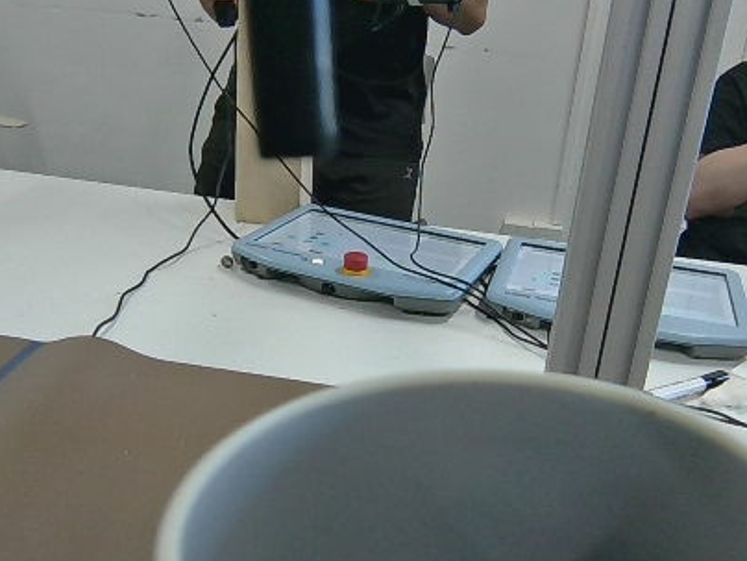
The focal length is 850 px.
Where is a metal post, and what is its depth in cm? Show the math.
Position in the image: (657, 100)
Endpoints: (598, 93), (705, 115)
Span in pixels = sqrt((705 - 598)^2 + (115 - 93)^2) = 109 px
Real span: about 6.0 cm
Depth = focal length * real span / span in pixels = 850 * 6.0 / 109 = 46.8 cm
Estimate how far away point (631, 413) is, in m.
0.135
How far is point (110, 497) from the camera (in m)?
0.478
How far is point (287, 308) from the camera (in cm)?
96.6
